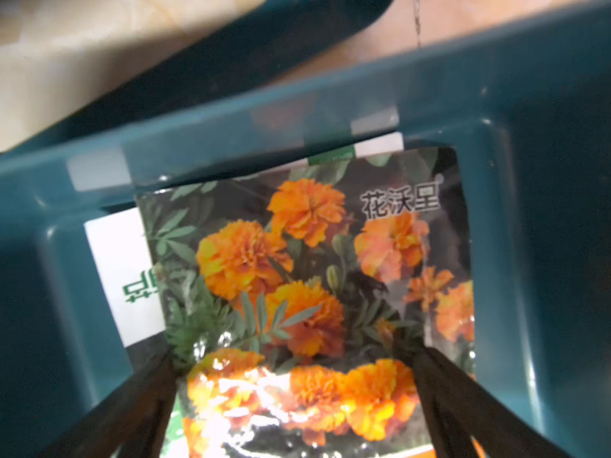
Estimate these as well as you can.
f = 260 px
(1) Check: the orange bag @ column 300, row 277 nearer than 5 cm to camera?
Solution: no
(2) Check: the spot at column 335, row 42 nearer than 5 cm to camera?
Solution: no
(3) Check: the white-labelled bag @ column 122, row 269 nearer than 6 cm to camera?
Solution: no
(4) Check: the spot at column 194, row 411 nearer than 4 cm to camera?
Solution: no
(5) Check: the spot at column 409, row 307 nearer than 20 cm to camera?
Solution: yes
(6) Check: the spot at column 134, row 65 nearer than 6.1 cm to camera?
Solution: no
